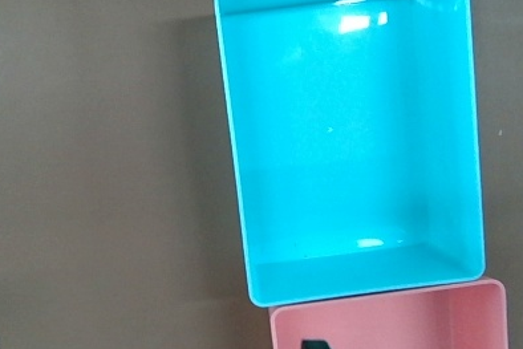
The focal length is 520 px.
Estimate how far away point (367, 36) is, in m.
0.58
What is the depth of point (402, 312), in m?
0.61
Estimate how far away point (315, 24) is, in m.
0.58
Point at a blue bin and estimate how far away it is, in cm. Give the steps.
Pixel: (348, 63)
Edge pixels: (232, 145), (475, 117)
Apparent span = sqrt((475 - 232)**2 + (145 - 117)**2) = 245 px
Actual span ~ 24.9 cm
Distance from the camera = focal length * actual span / apparent span = 520 * 24.9 / 245 = 52.8 cm
